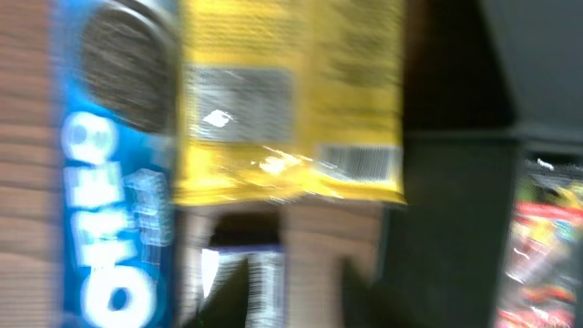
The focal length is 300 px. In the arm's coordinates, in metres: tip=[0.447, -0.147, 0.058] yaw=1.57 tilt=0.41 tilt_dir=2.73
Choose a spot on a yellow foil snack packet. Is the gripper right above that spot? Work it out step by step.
Yellow foil snack packet: at (290, 97)
Spot straight below the gripper: (270, 217)
Gap right in the picture ≈ 0.006 m
Gap up in the picture ≈ 0.060 m
Picture right, in the arm's axes = (cos(yaw), sin(yaw)) = (cos(1.57), sin(1.57)) = (0.001, 1.000)
Picture up, in the arm's axes = (-sin(yaw), cos(yaw)) = (-1.000, 0.001)
Move = gap right × picture right + gap up × picture up = 0.006 × (0.001, 1.000) + 0.060 × (-1.000, 0.001) = (-0.060, 0.006) m
New position = tip + move = (0.447, -0.147) + (-0.060, 0.006) = (0.387, -0.141) m
Length of the move = √((-0.060)² + 0.006²) = 0.060 m
Lined up (within 0.02 m)? 0.060 ≥ 0.02, so no
